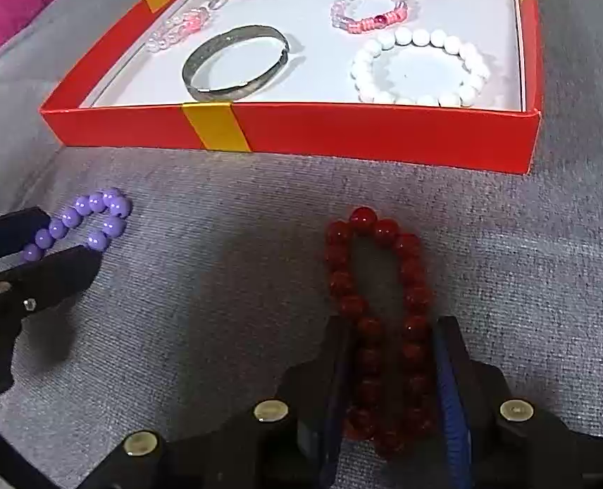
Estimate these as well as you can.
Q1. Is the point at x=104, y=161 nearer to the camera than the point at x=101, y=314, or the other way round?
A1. the point at x=101, y=314

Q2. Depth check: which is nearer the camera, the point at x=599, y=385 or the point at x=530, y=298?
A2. the point at x=599, y=385

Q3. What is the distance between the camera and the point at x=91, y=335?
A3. 156 millimetres

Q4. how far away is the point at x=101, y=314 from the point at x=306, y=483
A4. 123 millimetres

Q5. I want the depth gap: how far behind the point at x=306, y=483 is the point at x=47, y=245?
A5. 120 millimetres

